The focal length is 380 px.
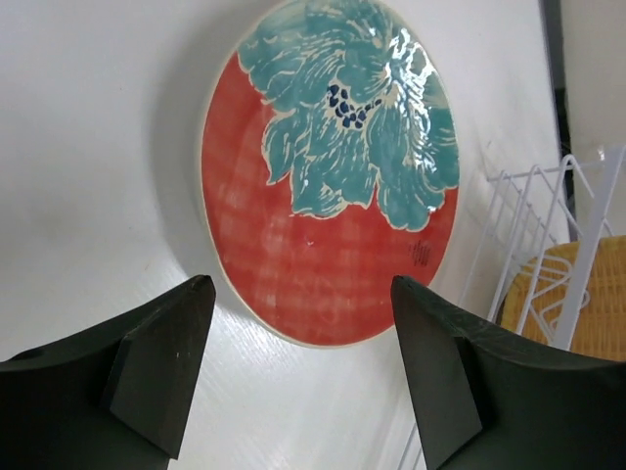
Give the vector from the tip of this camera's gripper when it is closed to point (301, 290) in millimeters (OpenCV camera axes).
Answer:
(-3, 14, 83)

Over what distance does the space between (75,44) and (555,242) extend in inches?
22.11

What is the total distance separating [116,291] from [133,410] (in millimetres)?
112

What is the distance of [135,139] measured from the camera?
0.181m

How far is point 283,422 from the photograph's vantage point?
10.08 inches

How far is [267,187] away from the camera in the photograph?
0.704 ft

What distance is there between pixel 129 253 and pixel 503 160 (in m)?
0.375

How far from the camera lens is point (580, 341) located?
12.83 inches

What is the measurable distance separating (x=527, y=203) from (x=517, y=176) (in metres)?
0.032

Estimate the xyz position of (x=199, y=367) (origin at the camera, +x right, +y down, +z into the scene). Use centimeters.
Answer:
(-4.1, 4.4, 13.3)

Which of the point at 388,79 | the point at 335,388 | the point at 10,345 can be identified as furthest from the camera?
the point at 335,388

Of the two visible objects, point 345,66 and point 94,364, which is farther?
point 345,66

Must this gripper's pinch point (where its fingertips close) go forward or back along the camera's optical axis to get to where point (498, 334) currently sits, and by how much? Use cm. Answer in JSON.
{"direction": "back", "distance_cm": 6.3}

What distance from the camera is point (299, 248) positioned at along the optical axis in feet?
0.765

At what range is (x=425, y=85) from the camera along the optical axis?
276mm

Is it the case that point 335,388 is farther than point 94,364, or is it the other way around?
point 335,388

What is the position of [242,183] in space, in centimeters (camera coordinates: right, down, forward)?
(-3.9, -3.0, 20.0)

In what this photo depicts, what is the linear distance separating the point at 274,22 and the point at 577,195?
0.539m

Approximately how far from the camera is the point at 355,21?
22.9 centimetres

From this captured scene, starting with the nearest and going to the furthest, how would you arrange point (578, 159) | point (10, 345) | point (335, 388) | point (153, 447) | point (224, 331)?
point (153, 447) < point (10, 345) < point (224, 331) < point (335, 388) < point (578, 159)

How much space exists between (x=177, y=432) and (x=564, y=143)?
57.1 cm

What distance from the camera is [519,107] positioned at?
0.414 meters

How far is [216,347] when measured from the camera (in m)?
0.219

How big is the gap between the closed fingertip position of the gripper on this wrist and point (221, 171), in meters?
0.075

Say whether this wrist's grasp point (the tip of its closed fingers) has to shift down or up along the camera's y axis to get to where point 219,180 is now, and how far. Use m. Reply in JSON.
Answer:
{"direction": "up", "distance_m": 0.045}

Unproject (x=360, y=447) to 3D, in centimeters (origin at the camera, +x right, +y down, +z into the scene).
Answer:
(3.6, 16.8, 30.9)
